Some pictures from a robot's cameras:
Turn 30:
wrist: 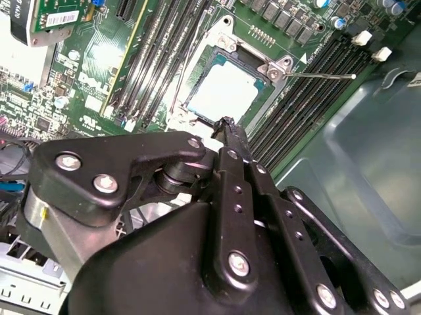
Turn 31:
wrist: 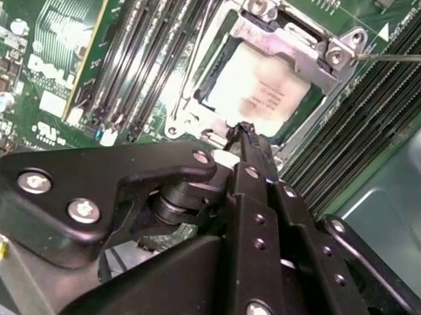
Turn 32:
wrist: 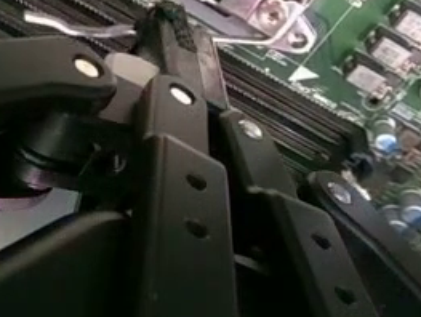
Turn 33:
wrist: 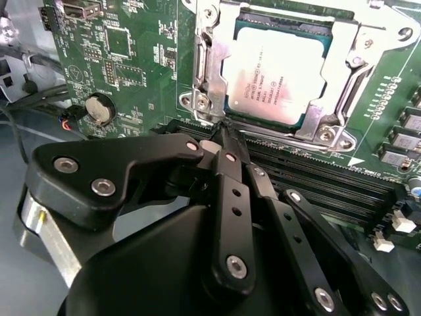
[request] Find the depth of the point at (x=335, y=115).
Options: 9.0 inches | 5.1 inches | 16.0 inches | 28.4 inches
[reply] 5.1 inches
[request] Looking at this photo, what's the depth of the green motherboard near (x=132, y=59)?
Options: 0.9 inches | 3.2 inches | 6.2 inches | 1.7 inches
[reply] 6.2 inches
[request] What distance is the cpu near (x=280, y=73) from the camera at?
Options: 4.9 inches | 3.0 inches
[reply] 4.9 inches
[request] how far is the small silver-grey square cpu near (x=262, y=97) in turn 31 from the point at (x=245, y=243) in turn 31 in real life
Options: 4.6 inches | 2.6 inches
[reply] 4.6 inches
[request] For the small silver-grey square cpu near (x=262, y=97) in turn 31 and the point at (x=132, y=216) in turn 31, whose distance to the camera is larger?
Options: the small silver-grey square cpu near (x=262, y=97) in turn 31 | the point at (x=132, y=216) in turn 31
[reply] the small silver-grey square cpu near (x=262, y=97) in turn 31
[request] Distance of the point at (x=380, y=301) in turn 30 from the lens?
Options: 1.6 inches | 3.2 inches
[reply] 3.2 inches
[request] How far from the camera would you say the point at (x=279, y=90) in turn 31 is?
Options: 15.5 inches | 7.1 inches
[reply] 7.1 inches
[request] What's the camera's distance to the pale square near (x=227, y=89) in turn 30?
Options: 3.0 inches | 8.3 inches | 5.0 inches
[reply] 8.3 inches
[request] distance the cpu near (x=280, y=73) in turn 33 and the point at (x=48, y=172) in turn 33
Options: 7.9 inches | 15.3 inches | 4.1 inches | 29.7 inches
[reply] 4.1 inches
